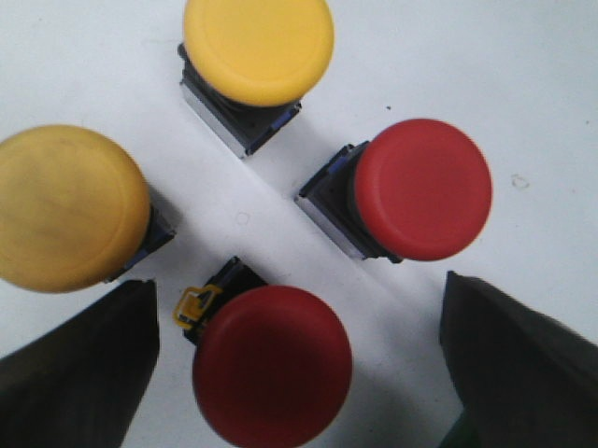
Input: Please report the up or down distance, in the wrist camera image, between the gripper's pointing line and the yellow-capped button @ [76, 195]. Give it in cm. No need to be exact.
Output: up by 4 centimetres
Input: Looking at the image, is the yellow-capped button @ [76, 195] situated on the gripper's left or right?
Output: left
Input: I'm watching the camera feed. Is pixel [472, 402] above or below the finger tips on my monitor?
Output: below
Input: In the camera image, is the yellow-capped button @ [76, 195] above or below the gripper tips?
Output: above
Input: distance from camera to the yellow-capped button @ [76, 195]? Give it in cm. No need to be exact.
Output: 10 centimetres
